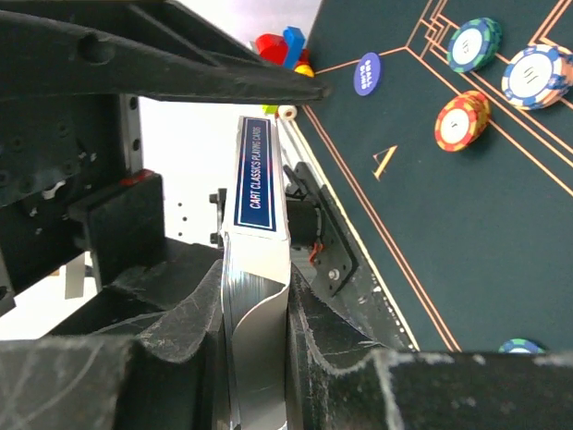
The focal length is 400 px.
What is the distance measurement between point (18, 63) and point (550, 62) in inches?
11.76

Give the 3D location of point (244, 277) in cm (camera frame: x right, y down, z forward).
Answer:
(-1.1, 1.6, 9.9)

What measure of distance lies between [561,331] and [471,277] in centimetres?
7.4

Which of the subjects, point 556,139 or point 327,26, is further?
point 327,26

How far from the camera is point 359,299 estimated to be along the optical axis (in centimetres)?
46.8

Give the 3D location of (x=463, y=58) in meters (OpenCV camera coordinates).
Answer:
(0.143, -0.127, 0.333)

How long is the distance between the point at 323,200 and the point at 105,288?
1.286 feet

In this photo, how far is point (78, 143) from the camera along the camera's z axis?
0.156 meters

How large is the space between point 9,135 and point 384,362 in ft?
0.440

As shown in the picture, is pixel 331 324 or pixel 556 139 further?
pixel 556 139

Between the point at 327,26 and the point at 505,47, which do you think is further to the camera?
the point at 327,26

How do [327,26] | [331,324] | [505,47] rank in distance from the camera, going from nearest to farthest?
[331,324] < [505,47] < [327,26]

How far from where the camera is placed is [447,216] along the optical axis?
36.0 cm

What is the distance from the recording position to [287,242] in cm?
10.6

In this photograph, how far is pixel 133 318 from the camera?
163 millimetres

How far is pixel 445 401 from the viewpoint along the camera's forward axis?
32mm

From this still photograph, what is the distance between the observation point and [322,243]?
53.4cm

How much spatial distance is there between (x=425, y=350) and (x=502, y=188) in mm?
164

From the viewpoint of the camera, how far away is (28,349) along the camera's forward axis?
3.3cm

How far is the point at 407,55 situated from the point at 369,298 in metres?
0.259

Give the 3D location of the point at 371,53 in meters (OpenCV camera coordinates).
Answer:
(0.095, -0.183, 0.459)

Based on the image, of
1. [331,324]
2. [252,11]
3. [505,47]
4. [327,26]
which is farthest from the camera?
[252,11]

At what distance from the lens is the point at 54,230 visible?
0.161 meters
